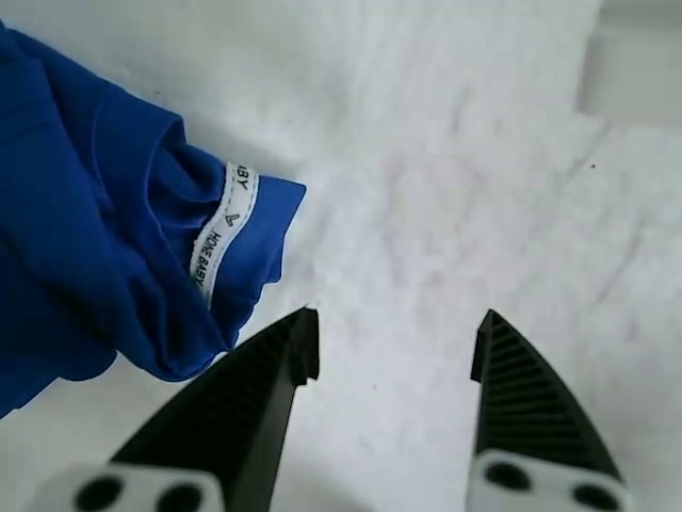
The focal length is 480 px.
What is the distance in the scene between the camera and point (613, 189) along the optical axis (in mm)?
174

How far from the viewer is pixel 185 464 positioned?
81 millimetres

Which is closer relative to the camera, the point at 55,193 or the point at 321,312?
the point at 55,193

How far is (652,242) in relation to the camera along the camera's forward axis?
18.4 cm

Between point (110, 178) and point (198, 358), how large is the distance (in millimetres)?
67

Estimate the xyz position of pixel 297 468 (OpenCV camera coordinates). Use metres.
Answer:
(-0.022, 0.105, 0.242)

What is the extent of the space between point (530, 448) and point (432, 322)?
11.9 centimetres

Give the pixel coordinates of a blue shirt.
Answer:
[97,245]

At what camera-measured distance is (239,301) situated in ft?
0.57

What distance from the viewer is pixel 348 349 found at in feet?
0.68

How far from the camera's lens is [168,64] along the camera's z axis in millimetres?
152

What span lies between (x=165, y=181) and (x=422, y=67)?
88 mm

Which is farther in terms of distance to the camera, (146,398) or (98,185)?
(146,398)

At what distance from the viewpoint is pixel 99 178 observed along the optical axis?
0.14 m

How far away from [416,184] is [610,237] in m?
0.08

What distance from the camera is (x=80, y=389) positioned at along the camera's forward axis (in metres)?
0.21

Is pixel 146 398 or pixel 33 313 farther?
pixel 146 398

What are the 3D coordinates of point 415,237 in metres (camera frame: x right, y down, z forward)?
(0.028, -0.008, 0.182)
